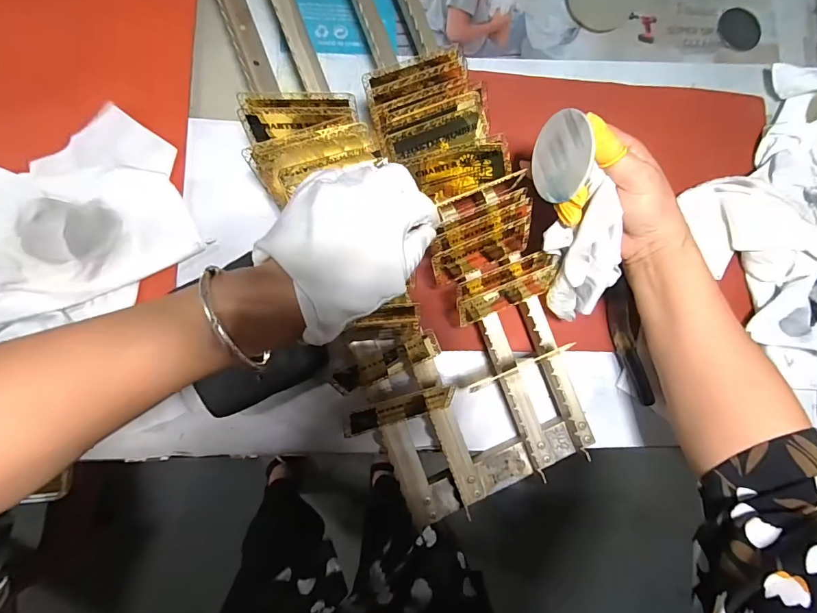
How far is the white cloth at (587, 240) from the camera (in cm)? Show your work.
Edges: (595, 164), (592, 311)
Actual span ≈ 11.5 cm
Span in the image = √((595 − 592)² + (311 − 164)²) = 147 px
Focal length ≈ 410 px
Distance from the camera = focal length × actual span ÷ span in the image = 410 × 11.5 ÷ 147 = 32.1 cm
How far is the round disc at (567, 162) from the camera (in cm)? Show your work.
Edges: (563, 108), (563, 202)
Actual span ≈ 6.6 cm
Span in the image = 202 − 108 = 94 px
Distance from the camera = focal length × actual span ÷ span in the image = 410 × 6.6 ÷ 94 = 28.8 cm
